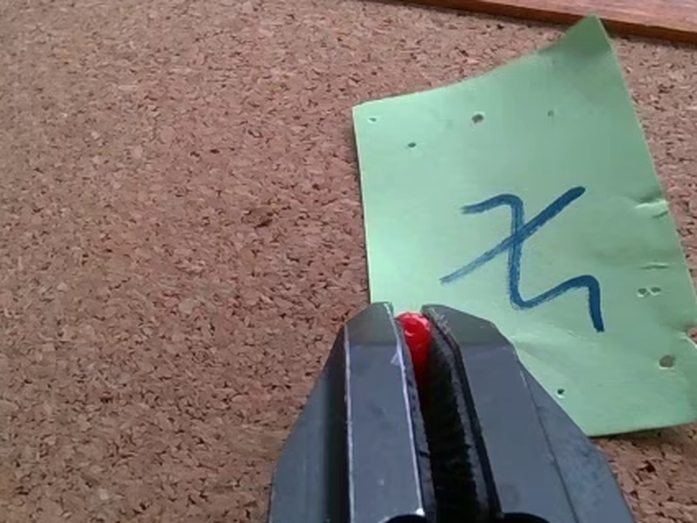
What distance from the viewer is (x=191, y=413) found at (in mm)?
102

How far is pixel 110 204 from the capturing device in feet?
0.433

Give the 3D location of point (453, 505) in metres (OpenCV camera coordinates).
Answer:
(0.011, 0.026, 0.067)

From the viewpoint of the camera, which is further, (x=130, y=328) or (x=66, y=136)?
(x=66, y=136)

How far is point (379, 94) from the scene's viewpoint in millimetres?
144

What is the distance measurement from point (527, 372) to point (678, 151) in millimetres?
71

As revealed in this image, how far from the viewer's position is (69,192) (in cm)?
13.5

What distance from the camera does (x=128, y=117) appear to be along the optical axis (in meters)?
0.149

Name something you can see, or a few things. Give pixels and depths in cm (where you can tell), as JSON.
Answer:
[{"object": "red pushpin", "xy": [414, 336]}, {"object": "green note", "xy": [542, 259], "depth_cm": 11.3}]

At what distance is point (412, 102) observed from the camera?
14.1cm

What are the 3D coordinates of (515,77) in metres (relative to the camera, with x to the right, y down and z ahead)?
(0.036, -0.039, 0.141)

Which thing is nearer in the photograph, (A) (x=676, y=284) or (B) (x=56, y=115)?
(A) (x=676, y=284)

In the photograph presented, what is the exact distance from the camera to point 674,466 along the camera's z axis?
0.296 feet

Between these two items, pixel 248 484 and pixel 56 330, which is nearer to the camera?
pixel 248 484

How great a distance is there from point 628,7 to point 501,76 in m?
0.036

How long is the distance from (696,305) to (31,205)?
0.418ft

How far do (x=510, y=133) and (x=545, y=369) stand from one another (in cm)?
5.3

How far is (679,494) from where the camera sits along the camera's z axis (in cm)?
8.8
